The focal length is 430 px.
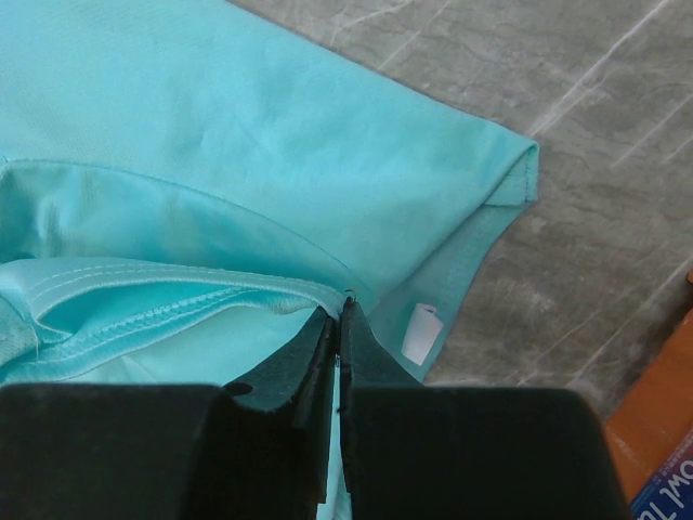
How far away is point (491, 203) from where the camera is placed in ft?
0.69

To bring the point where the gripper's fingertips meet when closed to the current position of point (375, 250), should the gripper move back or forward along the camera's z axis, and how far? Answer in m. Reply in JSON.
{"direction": "forward", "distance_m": 0.057}

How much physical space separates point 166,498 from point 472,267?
0.676 ft

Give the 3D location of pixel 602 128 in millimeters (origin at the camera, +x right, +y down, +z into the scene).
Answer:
(123, -64, 209)

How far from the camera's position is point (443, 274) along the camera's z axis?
0.22 meters

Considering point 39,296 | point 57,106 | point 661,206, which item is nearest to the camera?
point 39,296

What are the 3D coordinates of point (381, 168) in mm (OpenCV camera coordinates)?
(13, -43, 205)

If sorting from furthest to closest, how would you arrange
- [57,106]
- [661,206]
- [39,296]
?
[661,206]
[57,106]
[39,296]

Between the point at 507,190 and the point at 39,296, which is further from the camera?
the point at 507,190

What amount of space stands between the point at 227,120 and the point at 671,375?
0.24m

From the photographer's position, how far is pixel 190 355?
0.21 m

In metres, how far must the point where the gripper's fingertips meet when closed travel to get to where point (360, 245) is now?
0.06

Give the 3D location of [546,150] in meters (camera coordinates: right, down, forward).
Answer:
(0.095, -0.054, 0.210)

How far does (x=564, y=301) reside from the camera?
228 millimetres

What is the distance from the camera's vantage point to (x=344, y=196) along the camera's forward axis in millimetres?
204

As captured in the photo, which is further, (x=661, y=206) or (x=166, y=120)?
(x=661, y=206)

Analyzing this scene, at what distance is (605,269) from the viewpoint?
8.85 inches

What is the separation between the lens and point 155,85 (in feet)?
0.64

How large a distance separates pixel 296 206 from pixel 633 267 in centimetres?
18.1

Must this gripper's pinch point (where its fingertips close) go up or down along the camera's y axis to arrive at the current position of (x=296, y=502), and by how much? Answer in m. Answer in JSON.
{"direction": "down", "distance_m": 0.021}

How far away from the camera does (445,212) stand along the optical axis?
20.6 cm

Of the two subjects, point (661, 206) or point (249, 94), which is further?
point (661, 206)

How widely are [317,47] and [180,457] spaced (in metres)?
0.20

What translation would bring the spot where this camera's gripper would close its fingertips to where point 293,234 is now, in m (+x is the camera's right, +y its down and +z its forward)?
(-0.024, -0.030, 0.055)

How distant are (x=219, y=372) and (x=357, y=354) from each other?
0.466 ft

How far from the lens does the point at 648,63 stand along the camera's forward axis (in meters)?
0.20

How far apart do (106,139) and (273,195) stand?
0.270 feet
